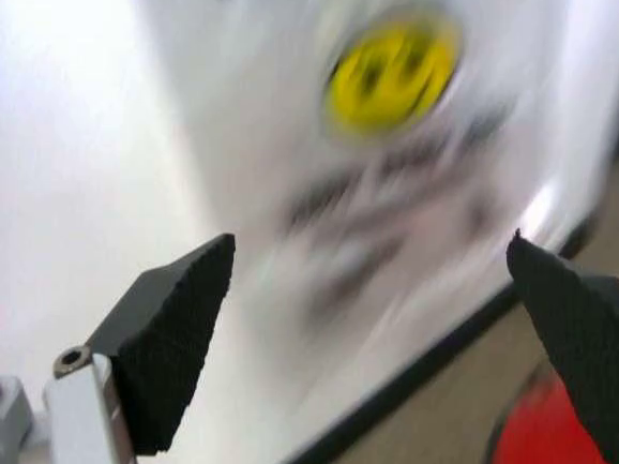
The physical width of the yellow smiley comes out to 8 centimetres.
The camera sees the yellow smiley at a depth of 27 centimetres.
